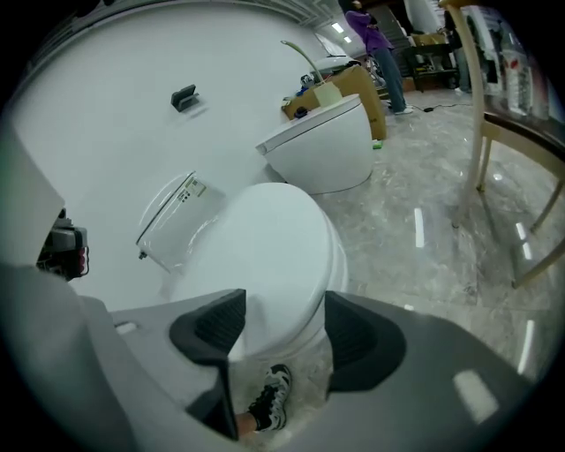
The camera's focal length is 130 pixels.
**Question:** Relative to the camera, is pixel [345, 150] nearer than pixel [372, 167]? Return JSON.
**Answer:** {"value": true}

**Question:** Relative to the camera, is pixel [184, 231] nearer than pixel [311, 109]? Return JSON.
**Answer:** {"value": true}

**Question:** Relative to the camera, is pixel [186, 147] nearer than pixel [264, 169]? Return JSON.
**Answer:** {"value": true}

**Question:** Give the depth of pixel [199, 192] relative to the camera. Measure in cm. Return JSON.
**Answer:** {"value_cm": 48.0}

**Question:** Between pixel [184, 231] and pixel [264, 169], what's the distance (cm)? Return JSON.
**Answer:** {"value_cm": 80.9}

